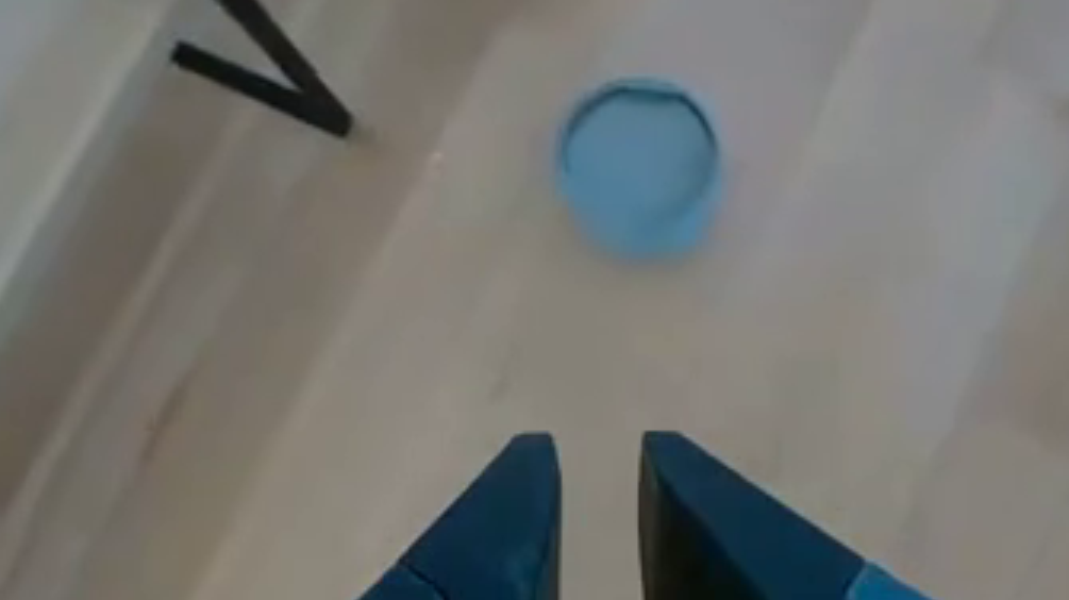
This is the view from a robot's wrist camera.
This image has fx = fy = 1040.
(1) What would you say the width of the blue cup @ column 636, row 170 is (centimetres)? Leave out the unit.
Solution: 6.2
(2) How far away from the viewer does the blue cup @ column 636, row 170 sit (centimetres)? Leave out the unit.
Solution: 40.5
